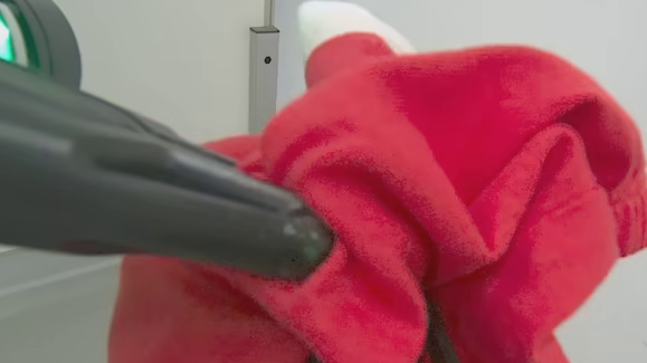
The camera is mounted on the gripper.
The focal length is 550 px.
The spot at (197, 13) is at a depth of 80.4 centimetres.
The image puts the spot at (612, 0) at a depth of 57.5 centimetres.
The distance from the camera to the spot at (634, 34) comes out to 55.9 centimetres.
